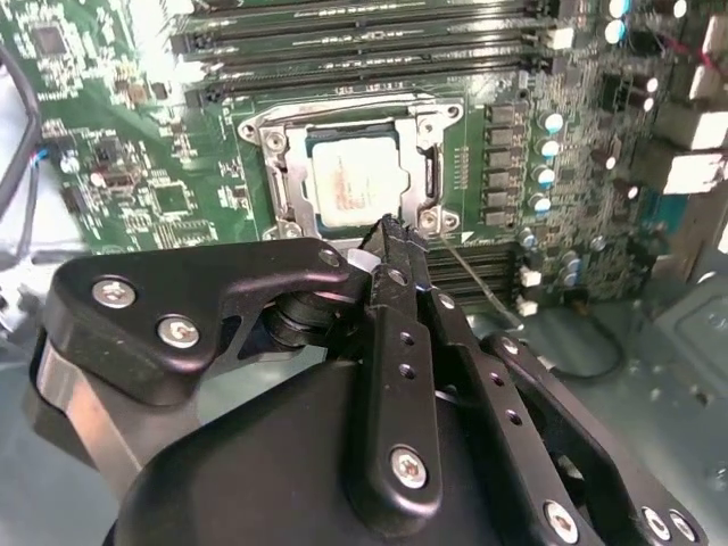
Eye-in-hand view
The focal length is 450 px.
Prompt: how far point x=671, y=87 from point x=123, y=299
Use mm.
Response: 235

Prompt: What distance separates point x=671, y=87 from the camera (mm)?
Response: 199

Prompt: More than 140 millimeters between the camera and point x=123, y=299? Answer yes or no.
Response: no

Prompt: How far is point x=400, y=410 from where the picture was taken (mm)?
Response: 71

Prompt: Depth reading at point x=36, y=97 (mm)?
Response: 196

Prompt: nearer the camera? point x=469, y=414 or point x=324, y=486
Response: point x=324, y=486

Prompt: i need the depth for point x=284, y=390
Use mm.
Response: 75

